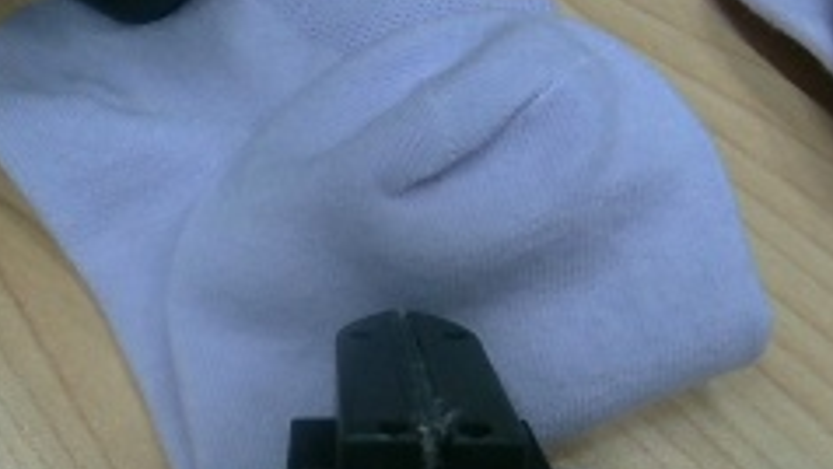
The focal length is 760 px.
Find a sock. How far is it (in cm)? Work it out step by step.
Location: (477, 183)
Endpoints: (172, 334), (716, 160)
Span in pixels = sqrt((716 - 172)**2 + (334 - 160)**2) = 571 px
Physical span ~ 7.2 cm
Depth = focal length * physical span / span in pixels = 760 * 7.2 / 571 = 9.6 cm
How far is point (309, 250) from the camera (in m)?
0.092
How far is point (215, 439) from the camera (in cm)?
9.6
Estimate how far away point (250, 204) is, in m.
0.095
